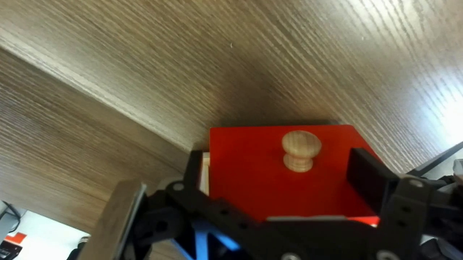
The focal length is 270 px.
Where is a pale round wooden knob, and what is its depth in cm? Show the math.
Pixel: (301, 148)
Edge pixels: (301, 130), (301, 172)
Size in the image = 172 - 130 = 42 px
Real size ≈ 2.8 cm
Distance = focal length * real size / size in the image = 270 * 2.8 / 42 = 18.0 cm
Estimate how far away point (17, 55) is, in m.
0.18
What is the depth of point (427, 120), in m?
0.23
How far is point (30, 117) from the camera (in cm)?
21.1
